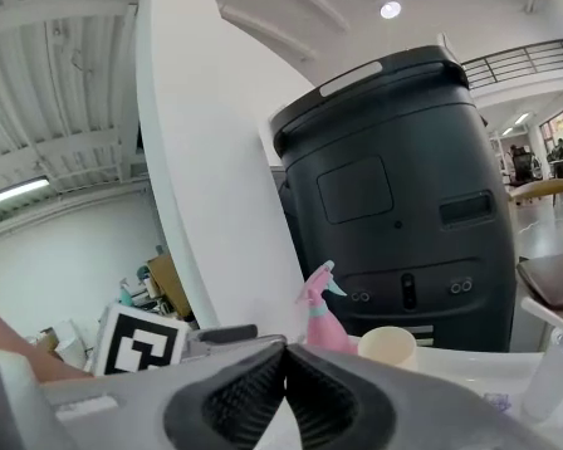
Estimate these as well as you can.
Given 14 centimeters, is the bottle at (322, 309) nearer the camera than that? no
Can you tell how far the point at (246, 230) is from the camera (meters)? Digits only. 0.393
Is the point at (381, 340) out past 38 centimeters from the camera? no
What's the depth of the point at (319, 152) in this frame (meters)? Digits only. 0.444
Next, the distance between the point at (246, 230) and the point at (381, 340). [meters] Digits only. 0.317
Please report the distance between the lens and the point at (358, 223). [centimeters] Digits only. 41.4
